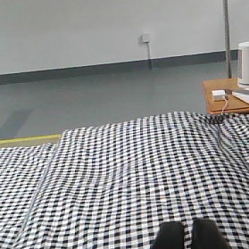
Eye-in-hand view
### When you look at this photo, can you tell me which of the two, the spot at pixel (x=199, y=156) or the spot at pixel (x=53, y=229), is positioned farther away from the camera that took it?
spot at pixel (x=199, y=156)

### What is the depth value of the spot at pixel (x=163, y=129) (metres)?
1.283

### How far is the spot at pixel (x=95, y=218) from me, looking through this camera (metres)?
0.907

### Please tell me the depth of the spot at pixel (x=85, y=172) as seen from the camera. Use metres.
1.158

### How far does the spot at pixel (x=42, y=103) lie from the point of view of this shot (metres)?
3.917

